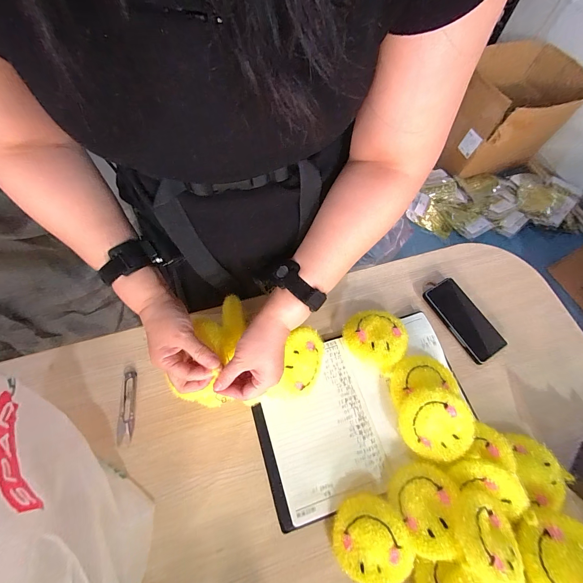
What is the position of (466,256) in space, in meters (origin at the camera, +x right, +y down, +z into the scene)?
(0.382, -0.077, 0.639)

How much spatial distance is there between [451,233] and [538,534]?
1.36 metres

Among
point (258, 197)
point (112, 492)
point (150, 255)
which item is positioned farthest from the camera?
point (112, 492)

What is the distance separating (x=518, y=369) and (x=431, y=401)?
0.23 meters

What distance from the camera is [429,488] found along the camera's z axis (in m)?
0.43

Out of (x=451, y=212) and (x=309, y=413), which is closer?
(x=309, y=413)

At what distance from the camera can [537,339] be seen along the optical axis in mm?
578

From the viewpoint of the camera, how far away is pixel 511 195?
1.56m

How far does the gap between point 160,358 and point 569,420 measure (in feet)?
2.19

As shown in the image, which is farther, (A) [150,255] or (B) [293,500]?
(B) [293,500]

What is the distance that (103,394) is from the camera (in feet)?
1.67

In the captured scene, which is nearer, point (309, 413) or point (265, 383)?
point (265, 383)

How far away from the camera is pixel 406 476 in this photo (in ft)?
1.47

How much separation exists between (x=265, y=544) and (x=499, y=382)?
0.48 meters

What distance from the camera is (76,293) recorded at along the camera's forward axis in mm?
801

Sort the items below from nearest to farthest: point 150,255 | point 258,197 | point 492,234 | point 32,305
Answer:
point 258,197 < point 150,255 < point 32,305 < point 492,234

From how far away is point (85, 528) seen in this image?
343mm

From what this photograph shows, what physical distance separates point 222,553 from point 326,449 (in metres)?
0.21

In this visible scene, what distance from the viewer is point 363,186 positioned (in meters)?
0.31

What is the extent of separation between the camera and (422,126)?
26.1cm

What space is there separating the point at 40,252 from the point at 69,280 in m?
0.09

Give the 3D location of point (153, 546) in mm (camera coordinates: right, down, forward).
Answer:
(-197, 364, 419)

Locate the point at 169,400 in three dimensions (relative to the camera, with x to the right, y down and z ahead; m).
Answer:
(-0.215, 0.192, 0.516)
